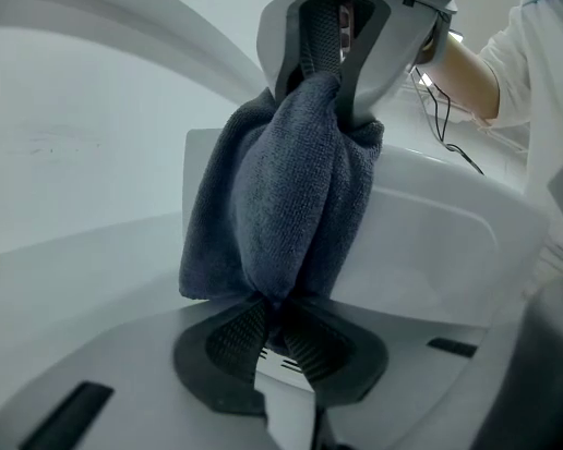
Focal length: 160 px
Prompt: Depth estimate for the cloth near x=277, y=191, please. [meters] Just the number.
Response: 0.063

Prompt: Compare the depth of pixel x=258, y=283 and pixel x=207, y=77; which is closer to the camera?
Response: pixel x=258, y=283

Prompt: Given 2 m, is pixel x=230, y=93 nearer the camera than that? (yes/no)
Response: Yes.

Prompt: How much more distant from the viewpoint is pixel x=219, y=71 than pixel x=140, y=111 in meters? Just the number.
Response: 0.198

